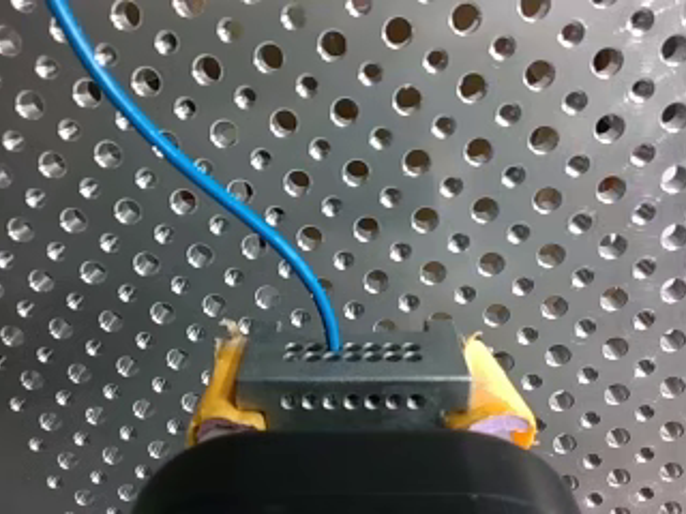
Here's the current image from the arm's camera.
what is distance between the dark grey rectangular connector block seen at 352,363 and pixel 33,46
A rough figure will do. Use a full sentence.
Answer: The estimated distance from pixel 33,46 to the dark grey rectangular connector block seen at 352,363 is 16cm.
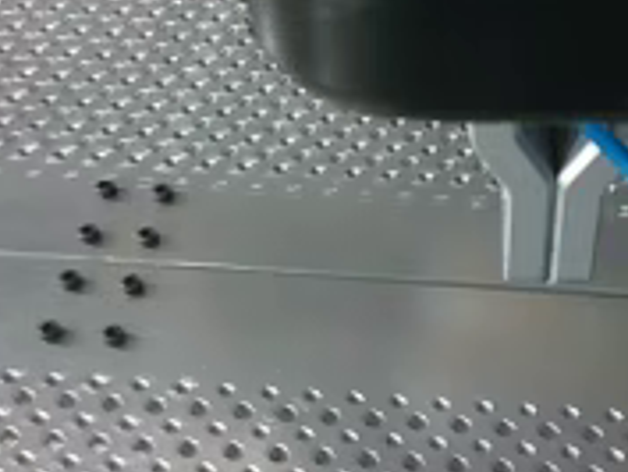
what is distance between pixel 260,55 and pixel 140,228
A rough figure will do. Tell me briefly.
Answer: The estimated distance from pixel 140,228 to pixel 260,55 is 14cm.
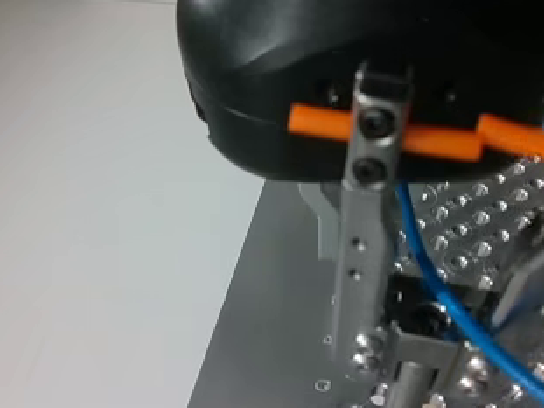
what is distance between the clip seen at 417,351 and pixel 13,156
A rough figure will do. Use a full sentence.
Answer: The estimated distance from pixel 13,156 to the clip seen at 417,351 is 31cm.
